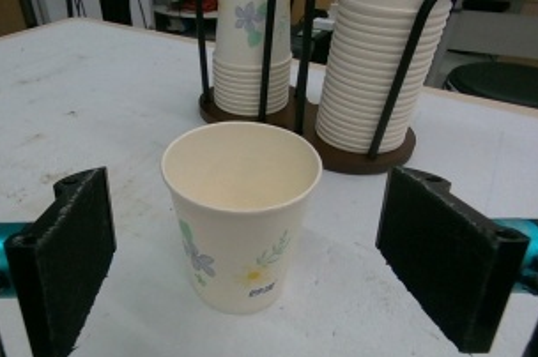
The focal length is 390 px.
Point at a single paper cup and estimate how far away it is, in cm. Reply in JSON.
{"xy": [241, 216], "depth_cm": 14.7}
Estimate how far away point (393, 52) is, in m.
0.25
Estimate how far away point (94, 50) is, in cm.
54.3
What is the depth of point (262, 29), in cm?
30.7
